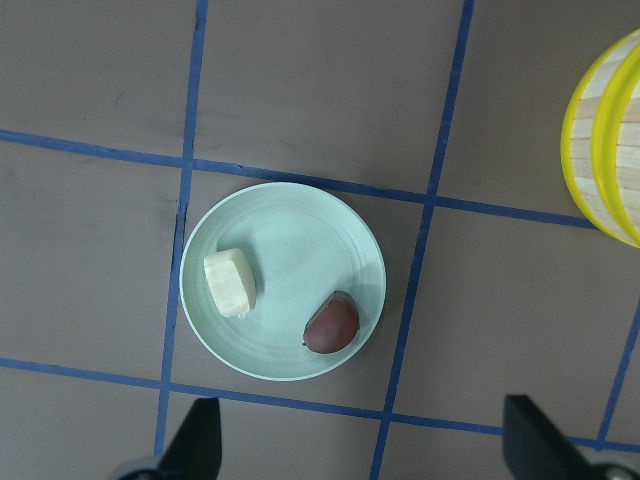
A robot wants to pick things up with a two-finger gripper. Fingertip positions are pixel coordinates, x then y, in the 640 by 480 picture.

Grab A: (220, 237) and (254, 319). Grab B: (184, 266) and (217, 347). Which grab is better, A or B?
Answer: A

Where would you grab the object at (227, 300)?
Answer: [[206, 286], [264, 273]]

